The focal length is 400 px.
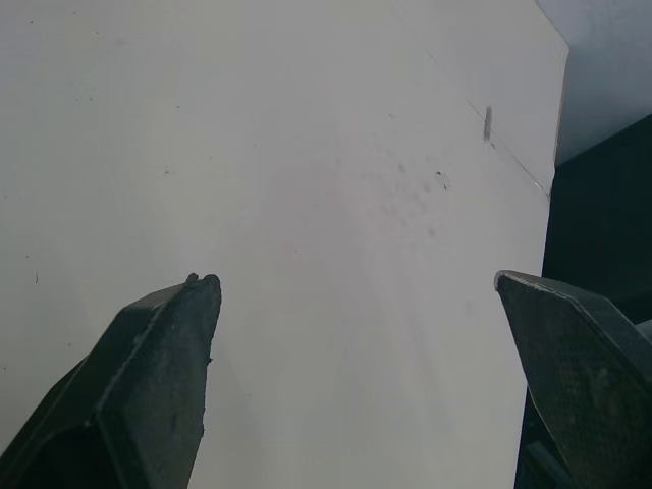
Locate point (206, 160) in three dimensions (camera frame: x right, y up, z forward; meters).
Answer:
(-0.061, 0.039, 0.203)

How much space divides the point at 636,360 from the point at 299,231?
0.587ft

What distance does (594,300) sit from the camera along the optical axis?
2.81 inches

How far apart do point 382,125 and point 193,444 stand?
28.0 centimetres

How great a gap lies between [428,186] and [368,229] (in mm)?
90

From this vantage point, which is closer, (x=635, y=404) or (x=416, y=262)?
(x=635, y=404)

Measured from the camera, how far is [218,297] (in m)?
0.10

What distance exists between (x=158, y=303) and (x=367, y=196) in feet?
0.71

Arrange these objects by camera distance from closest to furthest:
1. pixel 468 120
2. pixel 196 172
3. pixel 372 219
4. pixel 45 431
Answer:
pixel 45 431
pixel 196 172
pixel 372 219
pixel 468 120

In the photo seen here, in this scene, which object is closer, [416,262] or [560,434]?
[560,434]

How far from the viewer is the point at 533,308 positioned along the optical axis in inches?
3.30

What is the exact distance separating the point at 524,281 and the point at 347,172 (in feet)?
0.64

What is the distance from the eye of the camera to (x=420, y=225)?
0.30 meters

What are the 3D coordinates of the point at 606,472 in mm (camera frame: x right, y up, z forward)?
(44, -37, 63)

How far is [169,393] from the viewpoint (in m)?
0.07

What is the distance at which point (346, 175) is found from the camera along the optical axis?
271 millimetres

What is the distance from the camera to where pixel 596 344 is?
6.4 centimetres

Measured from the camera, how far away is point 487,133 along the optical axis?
427 millimetres

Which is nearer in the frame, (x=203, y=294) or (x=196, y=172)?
(x=203, y=294)

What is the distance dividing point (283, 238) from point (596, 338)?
167 millimetres

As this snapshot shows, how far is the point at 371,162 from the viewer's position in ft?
0.96

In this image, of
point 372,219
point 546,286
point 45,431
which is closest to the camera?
point 45,431

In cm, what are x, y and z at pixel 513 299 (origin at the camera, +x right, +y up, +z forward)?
(4.3, -1.4, 9.3)
